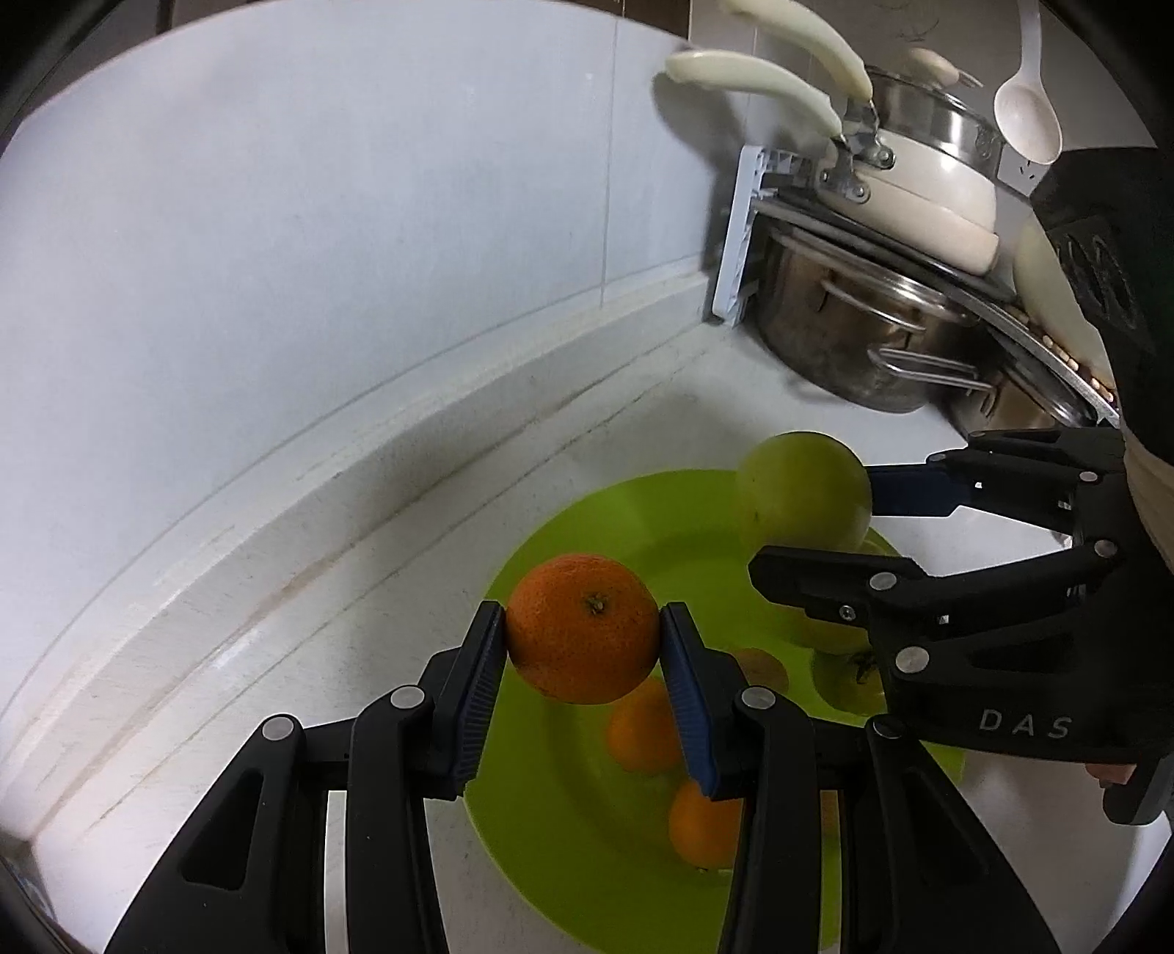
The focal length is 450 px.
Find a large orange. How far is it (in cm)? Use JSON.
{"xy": [580, 617], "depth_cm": 10.3}
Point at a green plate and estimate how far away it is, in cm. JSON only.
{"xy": [577, 829], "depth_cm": 12.0}
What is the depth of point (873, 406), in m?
0.304
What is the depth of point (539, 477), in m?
0.243
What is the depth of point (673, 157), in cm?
24.3
